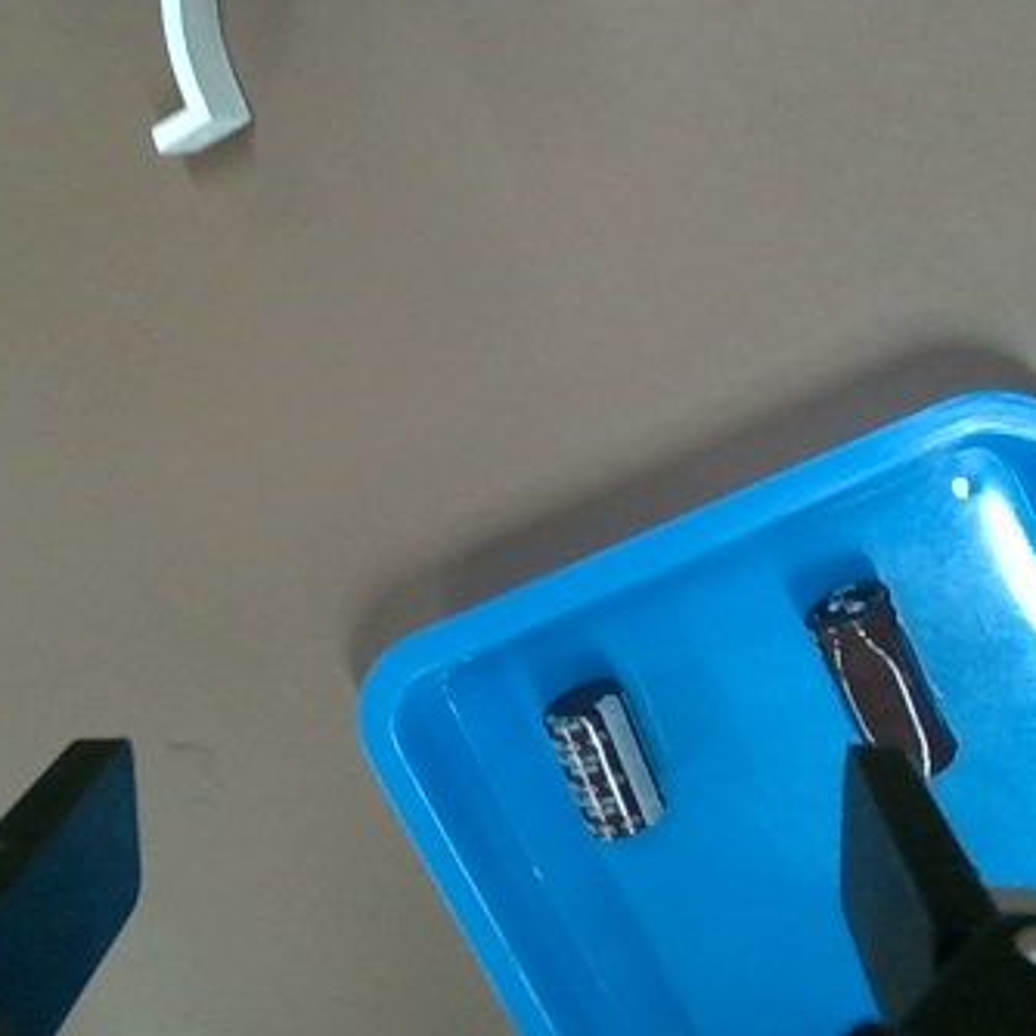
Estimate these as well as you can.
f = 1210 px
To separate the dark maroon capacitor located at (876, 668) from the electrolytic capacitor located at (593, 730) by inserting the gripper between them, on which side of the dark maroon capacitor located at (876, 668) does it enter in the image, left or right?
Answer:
Left
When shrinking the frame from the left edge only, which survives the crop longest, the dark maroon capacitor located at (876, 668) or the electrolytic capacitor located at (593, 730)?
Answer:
The dark maroon capacitor
